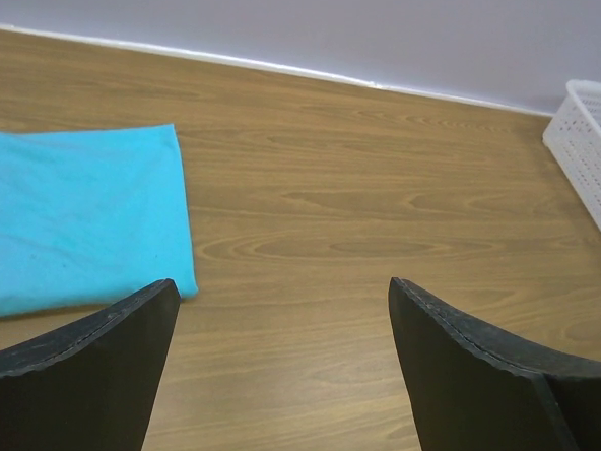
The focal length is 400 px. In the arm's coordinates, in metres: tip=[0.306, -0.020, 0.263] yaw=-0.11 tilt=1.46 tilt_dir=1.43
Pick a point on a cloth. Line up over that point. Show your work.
Cloth: at (79, 221)
Going straight down, the gripper lands at: (208, 407)
Gap right in the picture ≈ -0.146 m
Gap up in the picture ≈ 0.160 m
Picture right, in the arm's axes = (cos(yaw), sin(yaw)) = (cos(-0.11), sin(-0.11)) = (0.994, -0.110)
Picture up, in the arm's axes = (-sin(yaw), cos(yaw)) = (0.110, 0.994)
Move = gap right × picture right + gap up × picture up = -0.146 × (0.994, -0.110) + 0.160 × (0.110, 0.994) = (-0.128, 0.175) m
Target = tip + move = (0.306, -0.020) + (-0.128, 0.175) = (0.178, 0.155) m
Length of the move = √((-0.128)² + 0.175²) = 0.217 m
Lined up already (within 0.02 m)? 0.217 ≥ 0.02, so no
